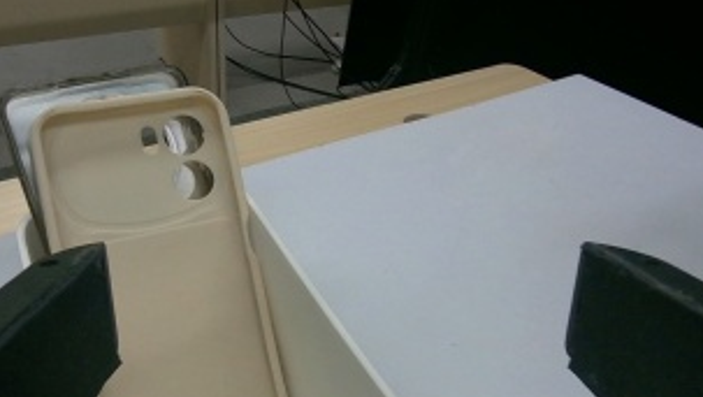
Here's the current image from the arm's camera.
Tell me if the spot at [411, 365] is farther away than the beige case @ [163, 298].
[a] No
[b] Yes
[b]
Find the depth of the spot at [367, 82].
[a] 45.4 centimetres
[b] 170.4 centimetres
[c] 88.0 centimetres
[b]
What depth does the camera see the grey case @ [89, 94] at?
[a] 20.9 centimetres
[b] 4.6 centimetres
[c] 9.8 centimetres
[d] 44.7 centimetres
[a]
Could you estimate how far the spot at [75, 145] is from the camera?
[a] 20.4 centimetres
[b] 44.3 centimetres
[a]
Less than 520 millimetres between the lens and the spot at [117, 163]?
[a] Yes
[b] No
[a]
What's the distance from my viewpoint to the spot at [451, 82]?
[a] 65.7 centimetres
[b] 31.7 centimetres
[a]
